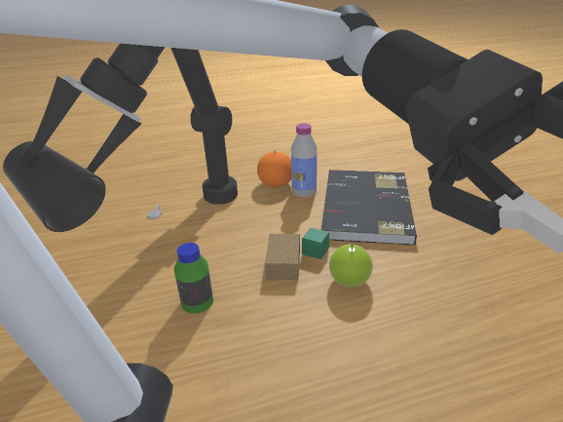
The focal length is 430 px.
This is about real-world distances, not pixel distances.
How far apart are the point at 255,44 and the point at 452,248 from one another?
55.1cm

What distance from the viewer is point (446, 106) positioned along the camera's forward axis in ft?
0.887

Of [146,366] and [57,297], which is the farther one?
[146,366]

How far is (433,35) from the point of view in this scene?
2407 mm

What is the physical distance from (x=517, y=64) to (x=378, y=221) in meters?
0.520

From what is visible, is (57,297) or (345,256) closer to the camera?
(57,297)

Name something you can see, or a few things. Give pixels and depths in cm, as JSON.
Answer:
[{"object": "cup", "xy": [49, 180], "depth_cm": 50.5}, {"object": "bottle", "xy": [193, 279], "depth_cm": 59.6}, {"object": "box", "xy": [282, 256], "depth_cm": 68.1}, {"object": "book", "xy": [368, 208], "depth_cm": 81.9}]

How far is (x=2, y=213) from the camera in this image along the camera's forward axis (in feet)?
0.772

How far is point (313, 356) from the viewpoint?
0.556m

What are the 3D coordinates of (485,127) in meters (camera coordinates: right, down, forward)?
(0.130, -0.053, 0.272)

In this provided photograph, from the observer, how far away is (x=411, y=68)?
30.7cm

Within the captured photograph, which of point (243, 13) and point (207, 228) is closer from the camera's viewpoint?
point (243, 13)

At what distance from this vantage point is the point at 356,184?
899 millimetres

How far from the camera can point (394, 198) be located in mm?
846

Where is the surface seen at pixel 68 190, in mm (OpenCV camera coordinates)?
(-282, -27, 581)

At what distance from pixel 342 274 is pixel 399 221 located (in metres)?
0.203

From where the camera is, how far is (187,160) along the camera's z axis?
107.9 cm

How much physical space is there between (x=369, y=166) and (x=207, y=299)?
55.3 cm
